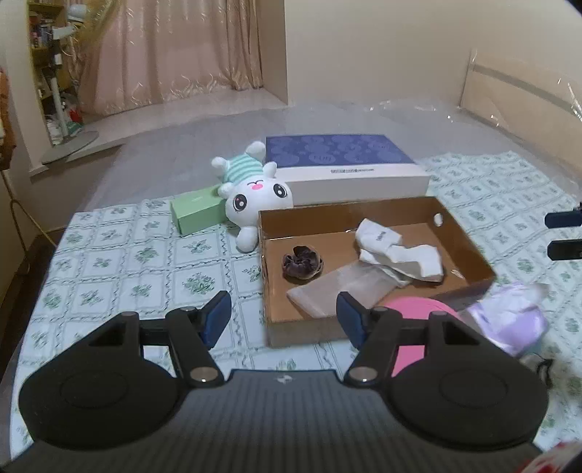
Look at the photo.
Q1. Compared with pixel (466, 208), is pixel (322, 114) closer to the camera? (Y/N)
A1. N.

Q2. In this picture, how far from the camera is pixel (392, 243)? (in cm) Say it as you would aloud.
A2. Forty centimetres.

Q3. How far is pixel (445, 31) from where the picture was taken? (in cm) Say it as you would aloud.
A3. One hundred nine centimetres.

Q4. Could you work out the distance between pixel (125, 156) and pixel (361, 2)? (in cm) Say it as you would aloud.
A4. One hundred thirty centimetres.

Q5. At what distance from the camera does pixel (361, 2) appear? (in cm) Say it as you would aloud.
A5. Ninety-five centimetres.

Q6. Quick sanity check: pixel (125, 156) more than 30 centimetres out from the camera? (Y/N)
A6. Y.

